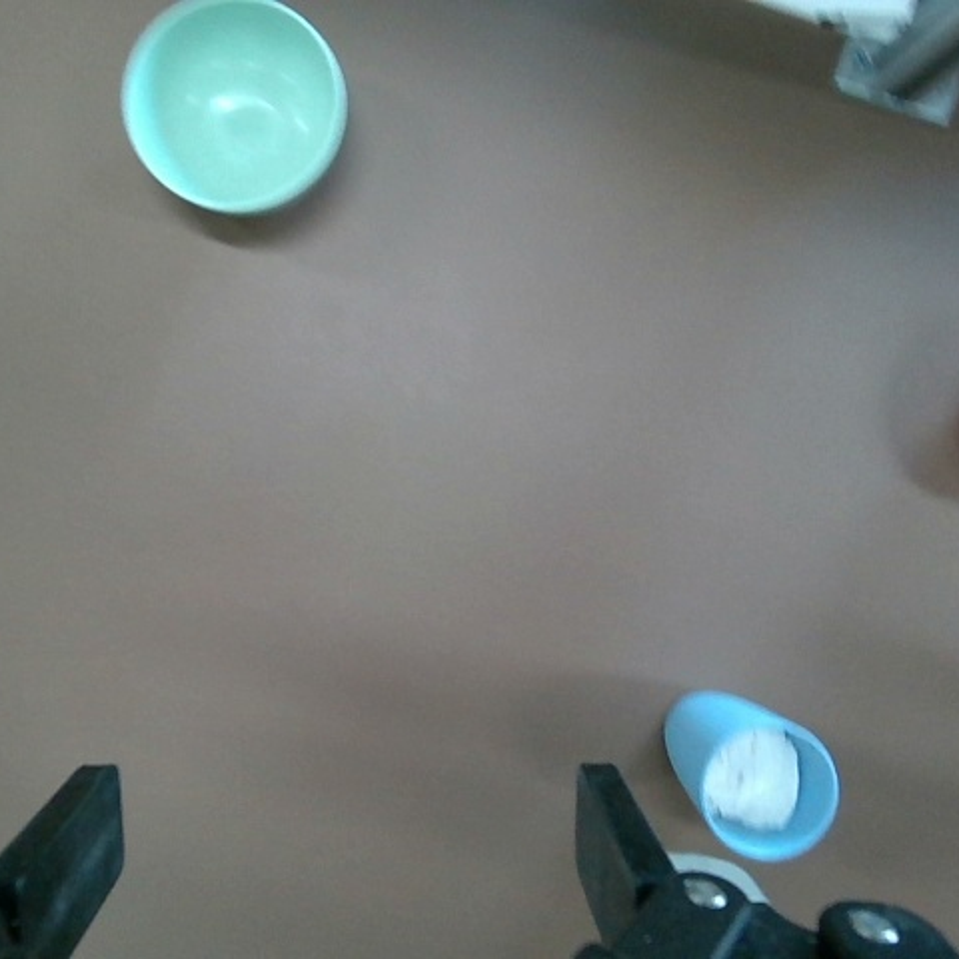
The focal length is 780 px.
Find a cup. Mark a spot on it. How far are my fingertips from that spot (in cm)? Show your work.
Where the fingertips would meet: at (351, 781), depth ≈ 16.4 cm
Cup: at (706, 718), depth ≈ 49.5 cm
Ahead = object depth - fingertip depth = 49.5 - 16.4 = 33.1 cm
Right of the fingertips ≈ 20.7 cm
Down from the fingertips ≈ 8.5 cm
Total distance = √(ahead² + right² + down²) = √(33.1² + 20.7² + 8.5²) = 40.0 cm
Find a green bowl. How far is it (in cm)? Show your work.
Pixel: (236, 100)
Edge pixels: (122, 106), (346, 106)
Size in the image = 346 - 122 = 224 px
Actual size ≈ 14.0 cm
Depth = focal length × actual size / size in the image = 780 × 14.0 / 224 = 48.8 cm
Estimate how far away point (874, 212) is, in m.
0.524
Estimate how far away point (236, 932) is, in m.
0.543
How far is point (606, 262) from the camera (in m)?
0.527
